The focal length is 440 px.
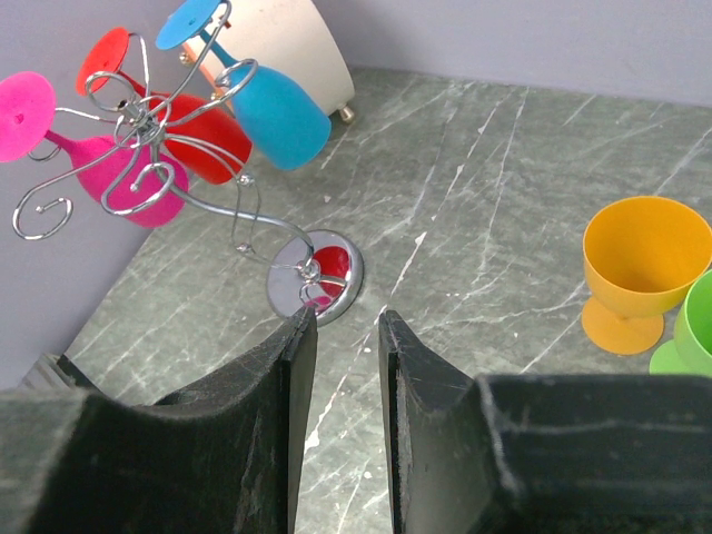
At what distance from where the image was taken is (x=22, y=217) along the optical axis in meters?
0.676

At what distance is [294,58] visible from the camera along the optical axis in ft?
1.931

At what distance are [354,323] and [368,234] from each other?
133 millimetres

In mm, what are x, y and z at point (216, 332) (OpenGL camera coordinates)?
(-220, -101, -649)

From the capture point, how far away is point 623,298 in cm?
32.6

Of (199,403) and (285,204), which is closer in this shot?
(199,403)

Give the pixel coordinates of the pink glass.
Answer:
[139, 184]

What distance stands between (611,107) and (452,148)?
0.697 ft

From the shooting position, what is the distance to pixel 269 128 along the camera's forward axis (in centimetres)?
43.7

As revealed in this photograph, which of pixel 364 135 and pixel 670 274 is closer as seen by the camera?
pixel 670 274

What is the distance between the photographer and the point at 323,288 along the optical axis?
1.933 feet

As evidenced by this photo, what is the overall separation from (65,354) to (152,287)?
20.1cm

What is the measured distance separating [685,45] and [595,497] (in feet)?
2.022

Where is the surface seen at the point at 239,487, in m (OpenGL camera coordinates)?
(-0.018, -0.033, -0.063)

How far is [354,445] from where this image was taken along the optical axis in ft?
1.636

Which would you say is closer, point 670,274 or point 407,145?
point 670,274

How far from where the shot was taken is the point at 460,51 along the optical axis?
0.656 m

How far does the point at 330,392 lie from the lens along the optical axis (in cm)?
53.9
